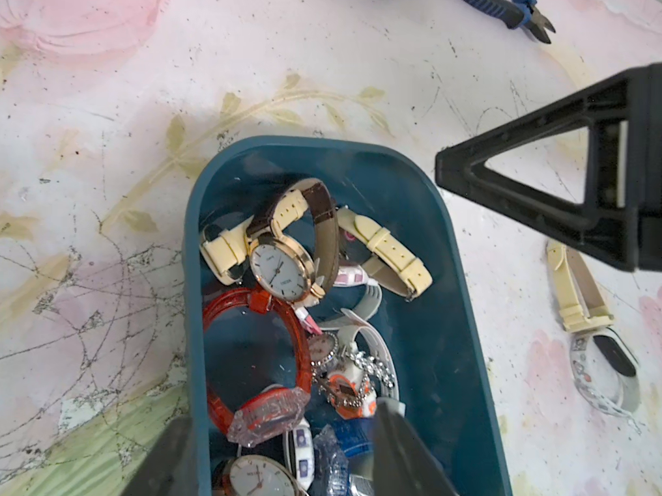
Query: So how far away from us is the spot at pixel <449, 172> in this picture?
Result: I'd estimate 20.6 cm.
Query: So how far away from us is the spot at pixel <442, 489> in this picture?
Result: I'd estimate 7.9 cm.
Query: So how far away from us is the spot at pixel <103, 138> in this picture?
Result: I'd estimate 24.3 cm.
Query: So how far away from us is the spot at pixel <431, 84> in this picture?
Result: I'd estimate 40.0 cm.
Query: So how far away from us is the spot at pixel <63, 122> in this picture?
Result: I'd estimate 23.3 cm.
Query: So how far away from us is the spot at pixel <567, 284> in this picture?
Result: I'd estimate 40.3 cm.
